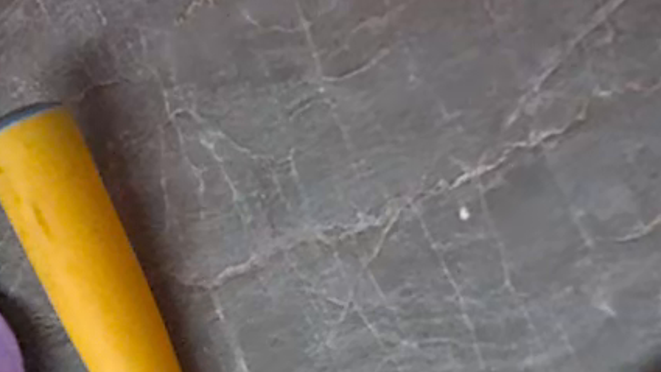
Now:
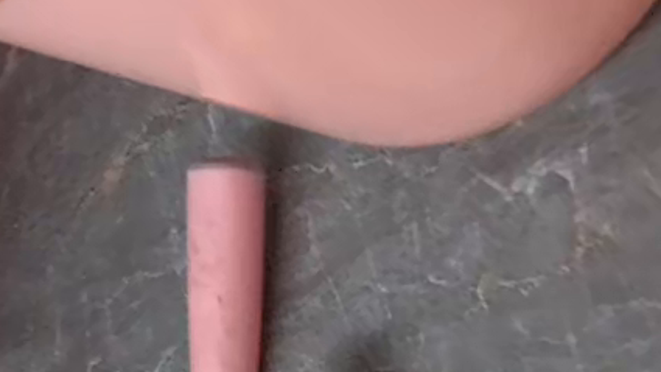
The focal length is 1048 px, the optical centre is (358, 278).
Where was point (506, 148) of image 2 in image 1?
out of view
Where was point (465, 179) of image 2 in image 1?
out of view
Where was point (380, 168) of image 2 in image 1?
out of view
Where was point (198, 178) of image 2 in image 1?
out of view
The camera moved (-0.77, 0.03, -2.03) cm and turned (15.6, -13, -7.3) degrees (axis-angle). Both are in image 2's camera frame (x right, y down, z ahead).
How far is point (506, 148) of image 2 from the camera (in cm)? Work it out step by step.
In image 1: out of view, so can't triangulate
Estimated depth ≈ 29.7 cm
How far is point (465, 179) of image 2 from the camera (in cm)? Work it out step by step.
In image 1: out of view, so can't triangulate
Estimated depth ≈ 30.5 cm
